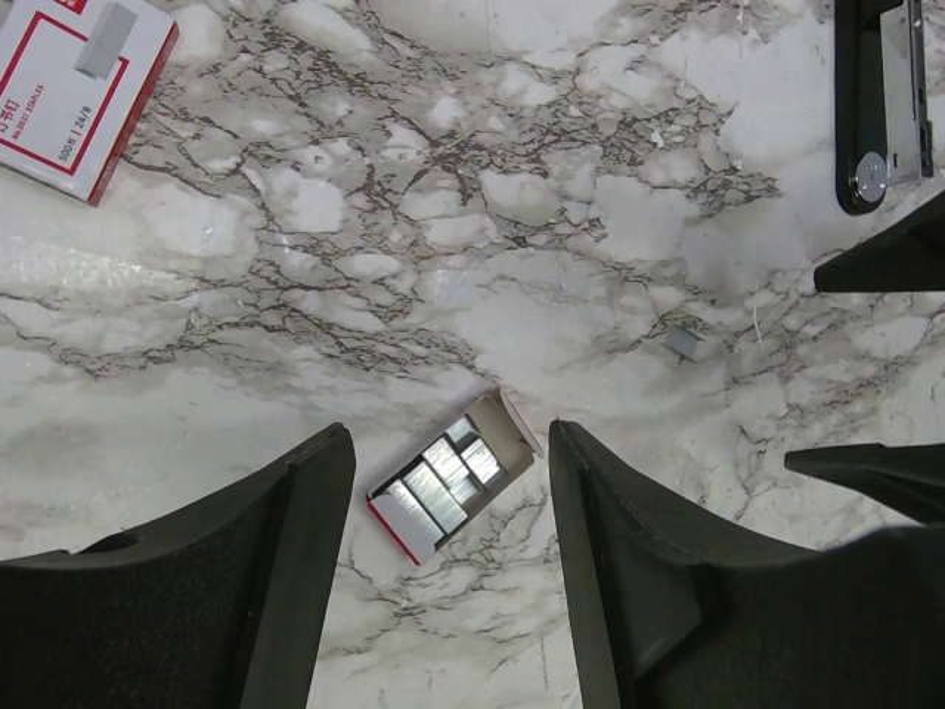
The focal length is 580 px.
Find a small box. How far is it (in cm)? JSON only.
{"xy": [461, 466], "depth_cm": 25.3}
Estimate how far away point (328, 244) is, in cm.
23.0
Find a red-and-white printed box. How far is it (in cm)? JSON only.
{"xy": [83, 62], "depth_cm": 18.4}
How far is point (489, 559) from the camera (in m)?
0.27
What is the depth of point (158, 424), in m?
0.21
